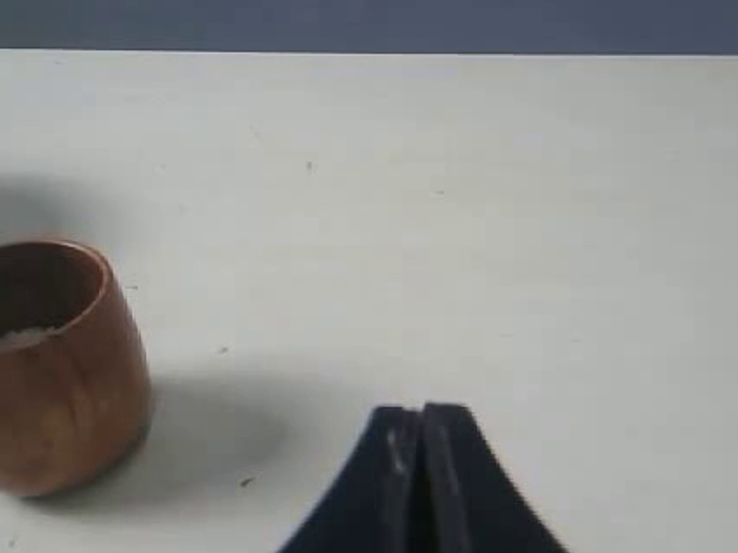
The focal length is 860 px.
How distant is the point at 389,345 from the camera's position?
39.3cm

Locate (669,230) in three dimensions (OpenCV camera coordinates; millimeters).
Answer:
(163, -25, 457)

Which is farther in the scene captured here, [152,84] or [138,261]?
[152,84]

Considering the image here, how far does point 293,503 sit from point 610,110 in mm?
371

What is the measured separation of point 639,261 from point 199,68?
1.226 ft

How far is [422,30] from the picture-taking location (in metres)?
0.904

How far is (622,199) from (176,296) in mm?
251

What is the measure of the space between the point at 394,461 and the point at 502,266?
1.131 feet

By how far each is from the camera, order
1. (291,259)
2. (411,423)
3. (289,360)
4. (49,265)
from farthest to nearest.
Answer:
(291,259) > (289,360) > (49,265) > (411,423)

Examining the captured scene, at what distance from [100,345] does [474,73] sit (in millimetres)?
403

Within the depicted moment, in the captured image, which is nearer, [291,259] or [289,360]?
[289,360]

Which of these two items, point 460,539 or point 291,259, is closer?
point 460,539

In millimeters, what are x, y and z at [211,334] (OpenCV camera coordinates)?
(-72, 27, 404)

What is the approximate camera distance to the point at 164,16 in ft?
2.926

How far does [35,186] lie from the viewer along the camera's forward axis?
1.701 ft

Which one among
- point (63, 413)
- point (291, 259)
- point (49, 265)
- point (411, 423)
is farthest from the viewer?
point (291, 259)

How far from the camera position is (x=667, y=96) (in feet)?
1.928

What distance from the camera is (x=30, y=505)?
1.089 ft

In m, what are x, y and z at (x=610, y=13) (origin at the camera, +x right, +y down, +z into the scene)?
(0.257, -0.282, 0.893)

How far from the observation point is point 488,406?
36.0cm

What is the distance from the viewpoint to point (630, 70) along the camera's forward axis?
62.4 cm

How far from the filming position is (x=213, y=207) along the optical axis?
491 millimetres

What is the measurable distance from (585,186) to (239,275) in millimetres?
207
